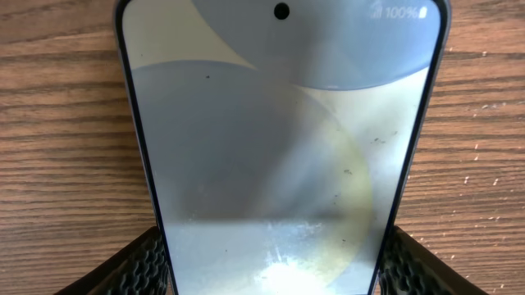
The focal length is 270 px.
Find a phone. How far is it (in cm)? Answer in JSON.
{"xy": [280, 87], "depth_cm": 6.8}
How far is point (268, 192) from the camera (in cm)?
8.1
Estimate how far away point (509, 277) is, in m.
0.141
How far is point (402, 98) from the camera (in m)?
0.069
